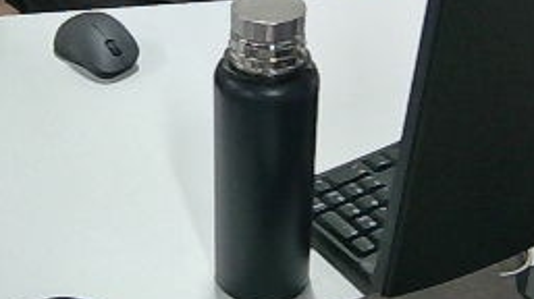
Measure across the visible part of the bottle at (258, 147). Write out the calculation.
Physical size: about 6.6 cm
Endpoints: (215, 147), (314, 147)
Size in the image = 314 - 215 = 99 px
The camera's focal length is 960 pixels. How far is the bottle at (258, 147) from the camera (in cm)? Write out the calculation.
Depth = focal length * physical size / size in the image = 960 * 6.6 / 99 = 64.0 cm
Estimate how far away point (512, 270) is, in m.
0.66
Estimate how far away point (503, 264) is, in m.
0.65
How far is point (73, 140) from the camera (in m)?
0.87
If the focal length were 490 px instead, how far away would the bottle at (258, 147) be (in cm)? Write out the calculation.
Depth = focal length * physical size / size in the image = 490 * 6.6 / 99 = 32.7 cm
